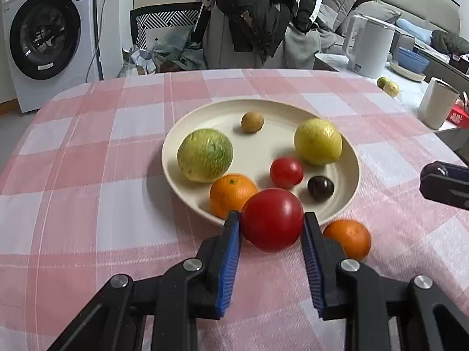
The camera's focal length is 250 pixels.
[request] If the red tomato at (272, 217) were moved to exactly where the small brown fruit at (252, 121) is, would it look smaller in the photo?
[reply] yes
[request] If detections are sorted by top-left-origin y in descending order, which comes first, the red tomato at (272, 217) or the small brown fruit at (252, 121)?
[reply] the red tomato
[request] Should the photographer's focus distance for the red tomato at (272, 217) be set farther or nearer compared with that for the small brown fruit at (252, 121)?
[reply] nearer
